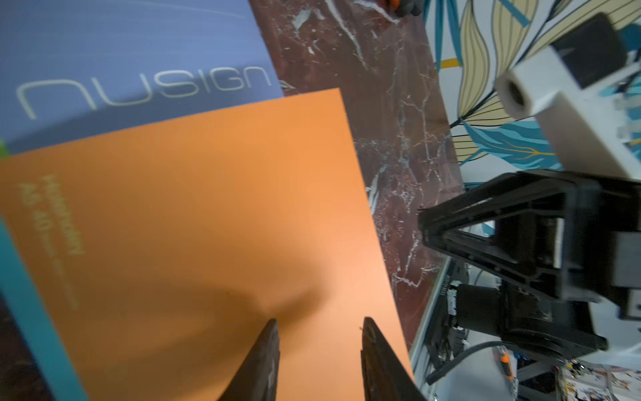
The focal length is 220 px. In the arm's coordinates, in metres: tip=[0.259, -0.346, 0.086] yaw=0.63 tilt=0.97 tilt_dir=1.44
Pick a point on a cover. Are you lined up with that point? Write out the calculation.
Cover: pixel (194, 215)
Going straight down, the gripper lands at: (286, 314)
Gap right in the image ≈ -0.043 m
Gap up in the image ≈ 0.043 m
Image right, in the arm's axes = (cos(yaw), sin(yaw)) = (cos(0.63), sin(0.63)) = (0.808, 0.589)
Image up, in the arm's axes = (-sin(yaw), cos(yaw)) = (-0.589, 0.808)
Move = gap right × image right + gap up × image up = -0.043 × (0.808, 0.589) + 0.043 × (-0.589, 0.808) = (-0.060, 0.009) m
Goal = tip + move = (0.259, -0.346) + (-0.060, 0.009) = (0.199, -0.337) m
Length of the move = √((-0.060)² + 0.009²) = 0.061 m
Lined up (within 0.02 m)? 0.061 ≥ 0.02, so no
